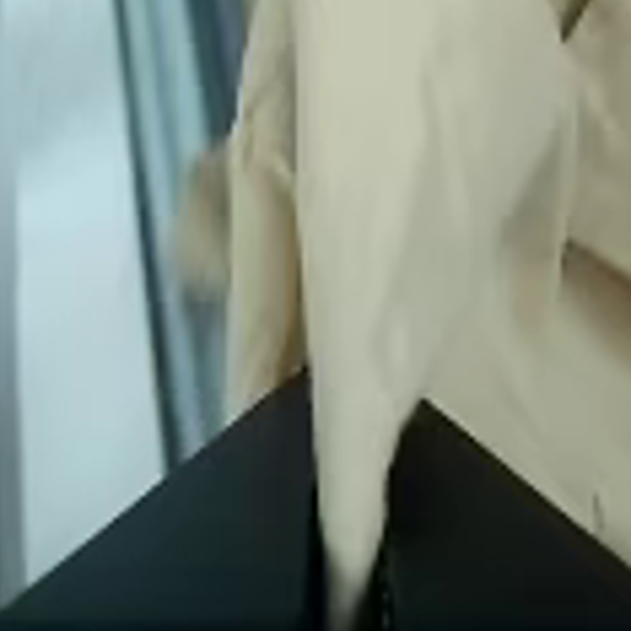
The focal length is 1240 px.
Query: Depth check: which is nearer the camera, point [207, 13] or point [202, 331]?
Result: Point [202, 331]
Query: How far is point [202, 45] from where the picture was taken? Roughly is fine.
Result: 715 millimeters
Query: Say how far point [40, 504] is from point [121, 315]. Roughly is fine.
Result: 104 millimeters
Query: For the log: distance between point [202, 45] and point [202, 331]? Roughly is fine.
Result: 205 millimeters
